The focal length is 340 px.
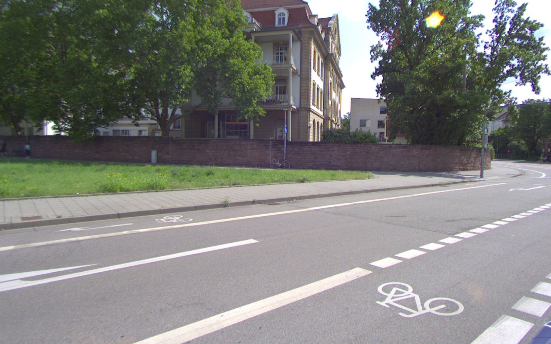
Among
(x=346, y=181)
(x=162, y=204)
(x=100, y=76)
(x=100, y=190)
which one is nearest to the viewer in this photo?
(x=162, y=204)

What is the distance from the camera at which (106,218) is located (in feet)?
26.6

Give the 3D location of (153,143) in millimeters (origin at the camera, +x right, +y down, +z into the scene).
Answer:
(-10922, -2455, 30525)

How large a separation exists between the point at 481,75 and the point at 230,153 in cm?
2487

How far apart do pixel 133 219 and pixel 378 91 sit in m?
34.2

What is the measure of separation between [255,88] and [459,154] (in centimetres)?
1974

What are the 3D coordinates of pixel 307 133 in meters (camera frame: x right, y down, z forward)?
(3.83, -4.38, 39.55)

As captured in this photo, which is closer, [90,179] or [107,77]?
[90,179]

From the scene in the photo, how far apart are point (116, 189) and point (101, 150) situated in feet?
80.9

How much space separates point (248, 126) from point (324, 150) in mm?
16514

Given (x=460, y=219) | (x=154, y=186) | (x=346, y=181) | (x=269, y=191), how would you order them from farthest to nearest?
1. (x=346, y=181)
2. (x=269, y=191)
3. (x=154, y=186)
4. (x=460, y=219)

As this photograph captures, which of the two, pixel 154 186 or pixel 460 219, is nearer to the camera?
pixel 460 219

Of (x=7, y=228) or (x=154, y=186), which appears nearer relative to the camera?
(x=7, y=228)

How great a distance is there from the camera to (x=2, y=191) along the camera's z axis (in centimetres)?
941

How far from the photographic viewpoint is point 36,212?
7.98 metres

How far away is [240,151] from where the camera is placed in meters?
28.2

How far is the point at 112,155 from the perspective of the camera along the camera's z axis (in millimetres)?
32203

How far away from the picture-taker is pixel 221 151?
2859cm

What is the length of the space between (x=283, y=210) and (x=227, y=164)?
19667 mm

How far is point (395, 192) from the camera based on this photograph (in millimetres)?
14159

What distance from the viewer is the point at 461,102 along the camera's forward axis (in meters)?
26.8

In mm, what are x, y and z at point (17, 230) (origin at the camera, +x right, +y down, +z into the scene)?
(-5089, 1098, 6841)

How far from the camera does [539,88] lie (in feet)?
88.7
